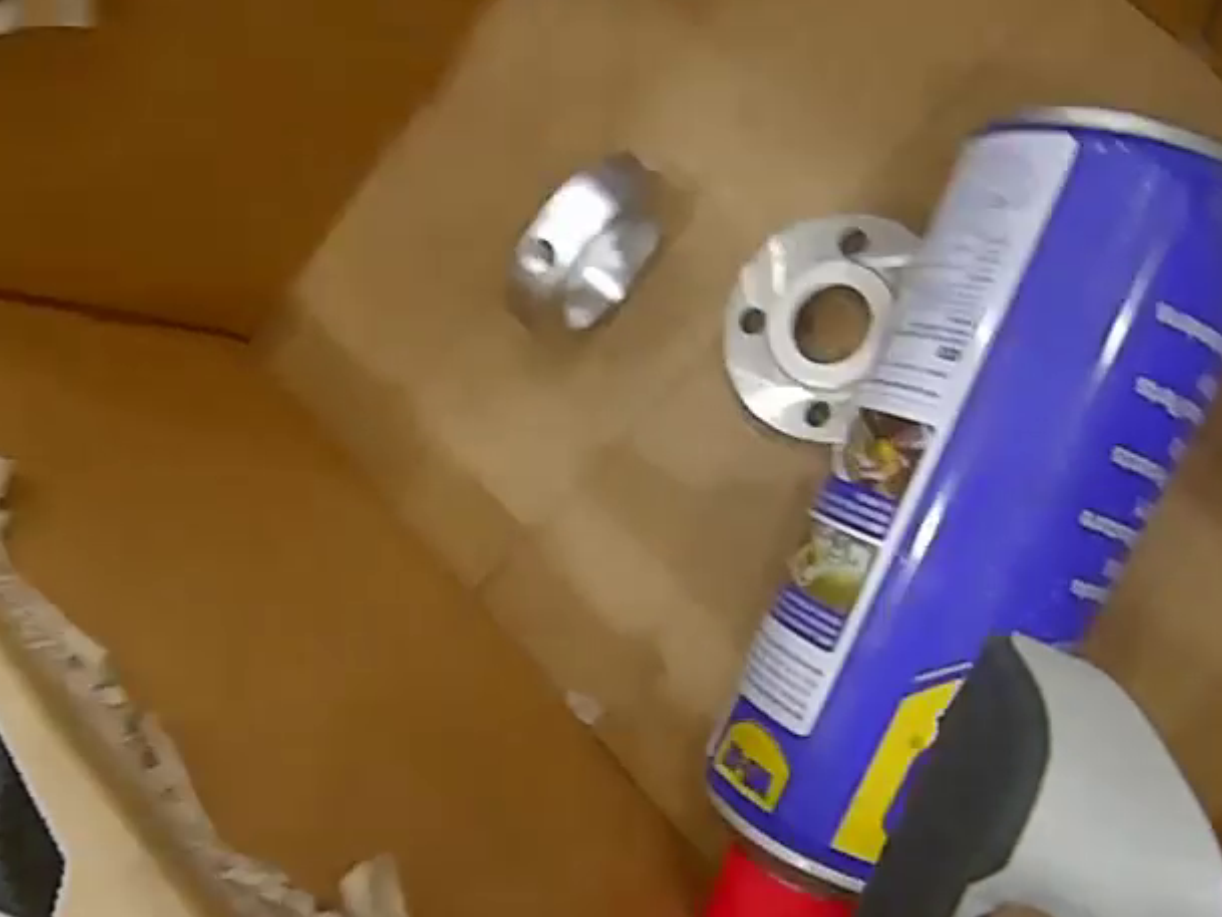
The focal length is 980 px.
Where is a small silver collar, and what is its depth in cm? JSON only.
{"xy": [586, 235], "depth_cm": 25.3}
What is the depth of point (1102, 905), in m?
0.077
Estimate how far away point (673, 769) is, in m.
0.295
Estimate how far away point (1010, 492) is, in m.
0.191
